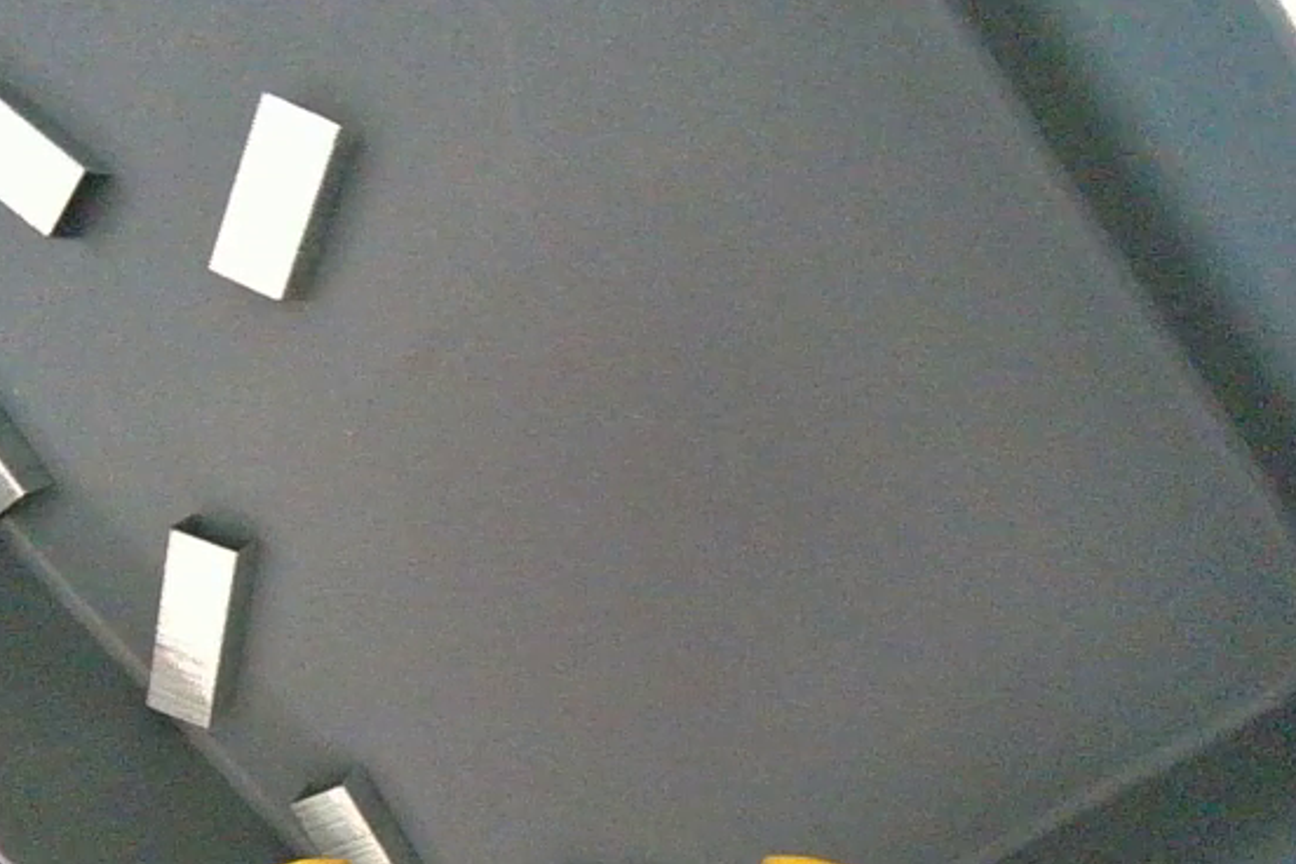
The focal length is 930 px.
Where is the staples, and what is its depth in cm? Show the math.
Position in the image: (280, 193)
Edge pixels: (247, 286), (303, 110)
Size in the image = sqrt((303 - 247)**2 + (286 - 110)**2) = 185 px
Real size ~ 2.6 cm
Depth = focal length * real size / size in the image = 930 * 2.6 / 185 = 13.1 cm
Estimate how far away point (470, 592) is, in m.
0.155
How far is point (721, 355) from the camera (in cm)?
13.8
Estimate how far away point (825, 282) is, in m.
0.133
